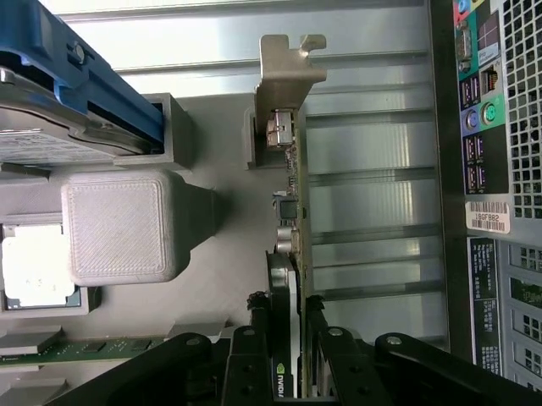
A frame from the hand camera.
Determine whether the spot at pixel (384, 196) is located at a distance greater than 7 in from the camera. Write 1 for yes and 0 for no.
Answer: 1
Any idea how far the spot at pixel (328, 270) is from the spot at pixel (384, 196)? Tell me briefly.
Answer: Approximately 2.5 in.
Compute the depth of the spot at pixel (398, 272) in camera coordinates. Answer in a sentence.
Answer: The camera is 9.0 in from the spot at pixel (398, 272).
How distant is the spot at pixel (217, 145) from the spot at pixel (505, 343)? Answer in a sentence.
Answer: It's about 8.9 in.
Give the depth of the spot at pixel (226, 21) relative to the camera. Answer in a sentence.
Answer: I'd say 8.8 in.
